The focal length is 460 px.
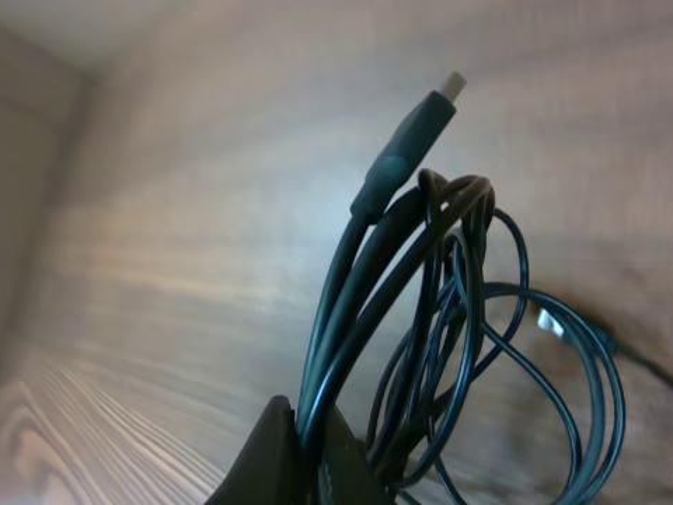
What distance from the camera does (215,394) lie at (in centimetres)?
35.1

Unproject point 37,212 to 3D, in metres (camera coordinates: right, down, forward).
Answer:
(-0.532, -0.071, 0.768)

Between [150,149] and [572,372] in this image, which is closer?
[572,372]

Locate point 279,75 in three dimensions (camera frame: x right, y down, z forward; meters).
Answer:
(-0.052, -0.160, 0.407)

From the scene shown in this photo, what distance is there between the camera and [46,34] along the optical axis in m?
0.723

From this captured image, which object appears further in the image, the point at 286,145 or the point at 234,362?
the point at 286,145

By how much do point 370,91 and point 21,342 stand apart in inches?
26.98

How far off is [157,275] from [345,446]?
0.429 meters

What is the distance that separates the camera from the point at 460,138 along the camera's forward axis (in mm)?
270

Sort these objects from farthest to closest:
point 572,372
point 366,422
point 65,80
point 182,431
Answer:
1. point 65,80
2. point 182,431
3. point 366,422
4. point 572,372

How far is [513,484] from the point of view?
20.7 cm

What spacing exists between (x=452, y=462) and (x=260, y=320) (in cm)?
16.9

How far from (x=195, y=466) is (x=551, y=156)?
0.324 meters

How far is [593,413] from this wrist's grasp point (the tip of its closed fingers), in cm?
14.9

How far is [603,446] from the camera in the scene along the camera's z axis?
189mm

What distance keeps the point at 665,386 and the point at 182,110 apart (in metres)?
0.504

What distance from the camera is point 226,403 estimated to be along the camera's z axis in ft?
1.117

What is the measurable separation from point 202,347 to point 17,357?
50.4 cm

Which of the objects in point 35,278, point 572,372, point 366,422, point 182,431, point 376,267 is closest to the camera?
point 376,267

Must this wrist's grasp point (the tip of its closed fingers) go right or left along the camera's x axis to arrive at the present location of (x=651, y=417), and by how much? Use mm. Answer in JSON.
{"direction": "right", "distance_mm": 128}

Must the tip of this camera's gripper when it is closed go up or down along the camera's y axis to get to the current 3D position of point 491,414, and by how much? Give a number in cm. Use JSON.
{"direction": "down", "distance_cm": 4.2}

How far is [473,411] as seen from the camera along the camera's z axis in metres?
0.226

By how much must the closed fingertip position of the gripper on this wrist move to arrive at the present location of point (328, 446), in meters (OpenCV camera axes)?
(0.006, -0.005, -0.025)

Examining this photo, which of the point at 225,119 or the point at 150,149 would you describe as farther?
the point at 150,149

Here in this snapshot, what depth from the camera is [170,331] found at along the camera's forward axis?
416 millimetres

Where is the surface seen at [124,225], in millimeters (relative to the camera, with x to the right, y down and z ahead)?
(-262, -34, 543)

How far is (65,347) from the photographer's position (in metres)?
0.567
